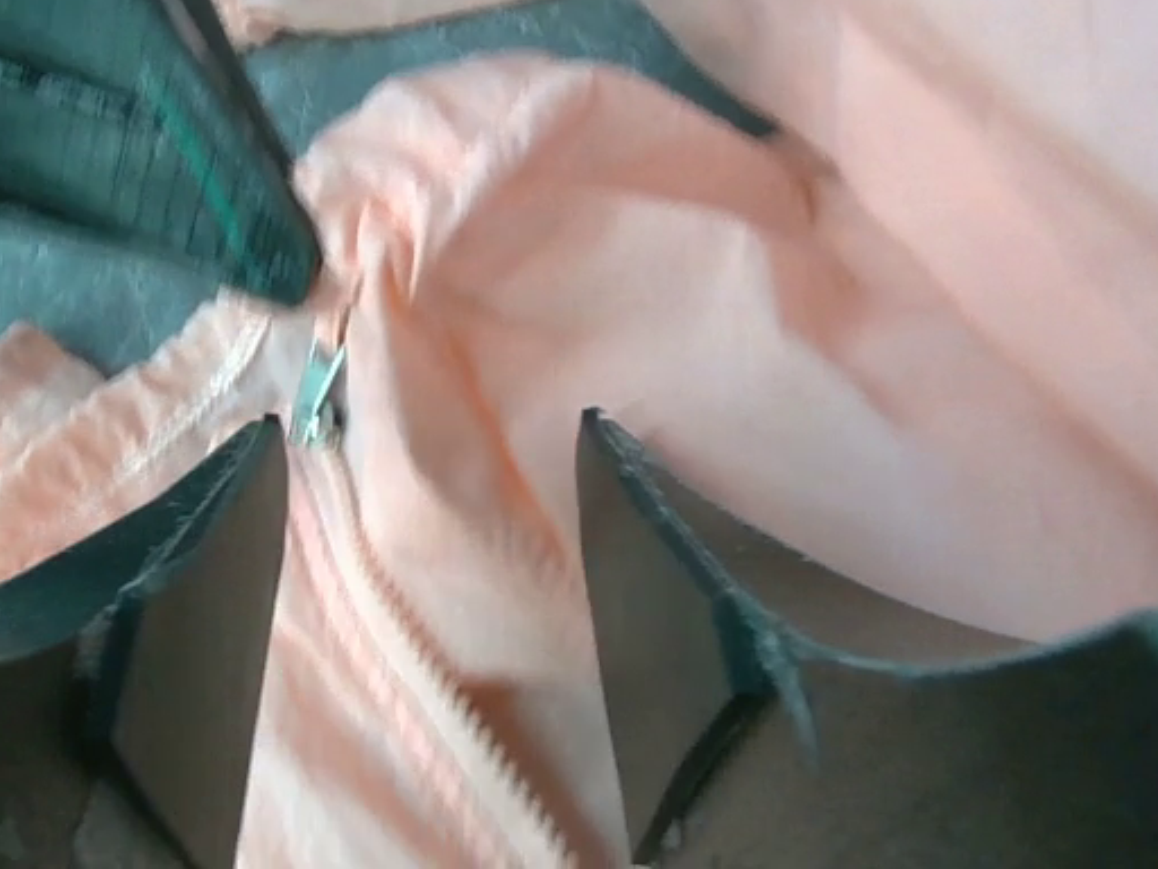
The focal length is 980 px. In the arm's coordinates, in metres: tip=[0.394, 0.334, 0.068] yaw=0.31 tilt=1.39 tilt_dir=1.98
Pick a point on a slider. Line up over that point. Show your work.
Slider: at (317, 390)
Where the gripper would land: (526, 504)
Offset right in the image ≈ -0.058 m
Offset up in the image ≈ 0.041 m
Image right, in the arm's axes = (cos(yaw), sin(yaw)) = (cos(0.31), sin(0.31)) = (0.952, 0.305)
Image up, in the arm's axes = (-sin(yaw), cos(yaw)) = (-0.305, 0.952)
Move = offset right × image right + offset up × image up = -0.058 × (0.952, 0.305) + 0.041 × (-0.305, 0.952) = (-0.068, 0.021) m
New position = tip + move = (0.394, 0.334) + (-0.068, 0.021) = (0.326, 0.355) m
Distance to move = √((-0.068)² + 0.021²) = 0.071 m
Lined up before moving (within 0.02 m)? 0.071 ≥ 0.02, so no
